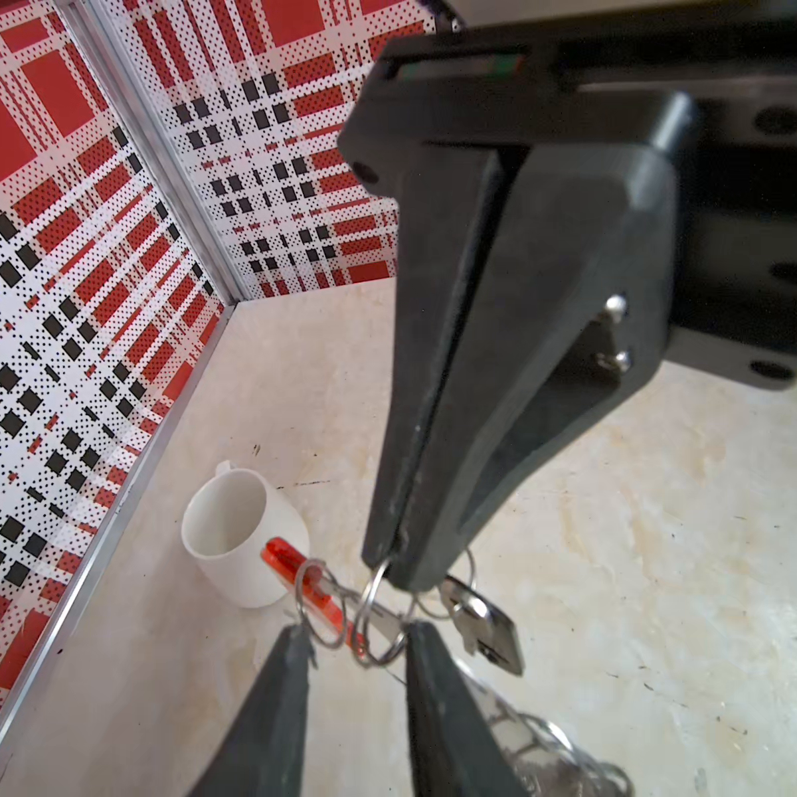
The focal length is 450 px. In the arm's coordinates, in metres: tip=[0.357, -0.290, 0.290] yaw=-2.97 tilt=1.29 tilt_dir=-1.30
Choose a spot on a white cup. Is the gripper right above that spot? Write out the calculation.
White cup: at (237, 513)
Spot straight below the gripper: below the picture
Error right in the picture ≈ -0.186 m
Error up in the picture ≈ 0.200 m
Picture right, in the arm's axes = (cos(yaw), sin(yaw)) = (cos(-2.97), sin(-2.97)) = (-0.985, -0.171)
Picture up, in the arm's axes = (-sin(yaw), cos(yaw)) = (0.171, -0.985)
Move = error right × picture right + error up × picture up = -0.186 × (-0.985, -0.171) + 0.200 × (0.171, -0.985) = (0.217, -0.165) m
Target = tip + move = (0.357, -0.290) + (0.217, -0.165) = (0.574, -0.455) m
Length of the move = √(0.217² + (-0.165)²) = 0.273 m
Lined up (within 0.02 m)? 0.273 ≥ 0.02, so no
